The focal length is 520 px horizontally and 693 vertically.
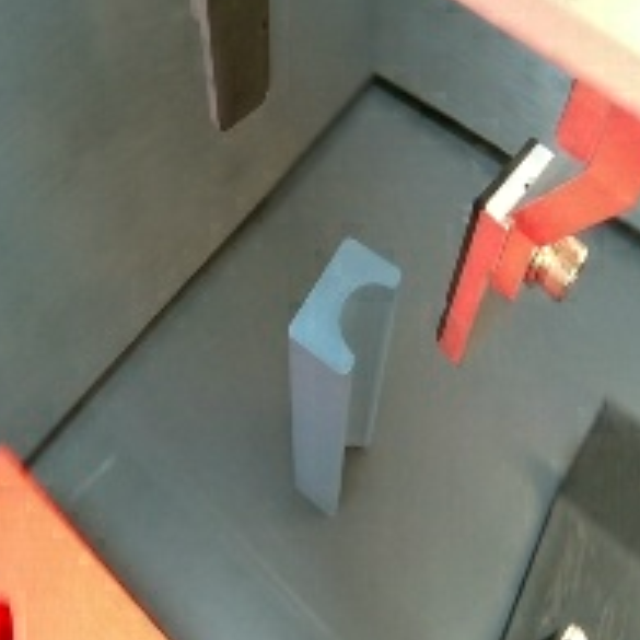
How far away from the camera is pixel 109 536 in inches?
9.33

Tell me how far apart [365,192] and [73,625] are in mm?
244

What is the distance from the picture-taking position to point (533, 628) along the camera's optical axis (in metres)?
0.219

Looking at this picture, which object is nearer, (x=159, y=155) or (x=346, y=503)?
(x=346, y=503)

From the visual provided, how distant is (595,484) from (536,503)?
0.089 feet

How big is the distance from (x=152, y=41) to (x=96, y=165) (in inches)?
2.44

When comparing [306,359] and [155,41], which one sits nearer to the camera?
[306,359]

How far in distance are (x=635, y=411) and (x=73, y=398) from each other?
289 mm

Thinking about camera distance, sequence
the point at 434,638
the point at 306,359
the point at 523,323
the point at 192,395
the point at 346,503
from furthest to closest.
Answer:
the point at 523,323, the point at 192,395, the point at 346,503, the point at 434,638, the point at 306,359

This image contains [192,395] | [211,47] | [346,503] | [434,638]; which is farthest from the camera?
[192,395]

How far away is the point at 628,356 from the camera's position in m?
0.286

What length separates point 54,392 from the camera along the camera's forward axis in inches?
9.85

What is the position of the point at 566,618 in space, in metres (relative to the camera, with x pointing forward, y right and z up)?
(0.221, 0.104, -0.095)

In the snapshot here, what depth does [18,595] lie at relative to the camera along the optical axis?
17.8cm

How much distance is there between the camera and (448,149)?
1.166 ft

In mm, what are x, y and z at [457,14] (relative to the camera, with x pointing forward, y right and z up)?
(350, 95, 157)

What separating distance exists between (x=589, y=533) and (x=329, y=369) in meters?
0.151

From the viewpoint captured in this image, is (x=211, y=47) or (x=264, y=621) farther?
(x=264, y=621)

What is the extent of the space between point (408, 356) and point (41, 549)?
0.610ft

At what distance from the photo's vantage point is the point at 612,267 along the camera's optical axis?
1.026ft

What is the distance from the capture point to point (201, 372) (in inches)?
10.86

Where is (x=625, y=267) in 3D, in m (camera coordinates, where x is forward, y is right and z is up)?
(0.313, 0.184, 0.024)

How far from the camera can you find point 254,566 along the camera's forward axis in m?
0.233
